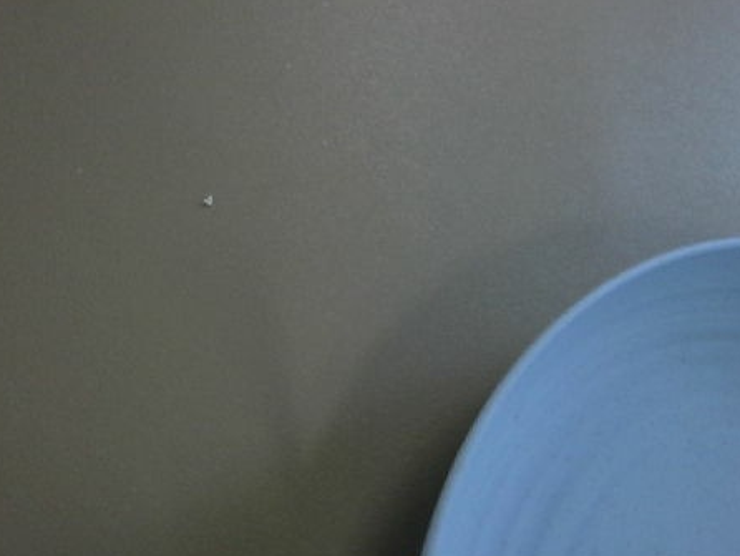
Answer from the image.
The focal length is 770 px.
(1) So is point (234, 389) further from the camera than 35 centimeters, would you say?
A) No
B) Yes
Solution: A) No
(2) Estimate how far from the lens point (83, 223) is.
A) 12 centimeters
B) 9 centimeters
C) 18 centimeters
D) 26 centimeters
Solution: C) 18 centimeters
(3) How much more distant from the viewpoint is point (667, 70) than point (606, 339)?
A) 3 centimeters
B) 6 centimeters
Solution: B) 6 centimeters
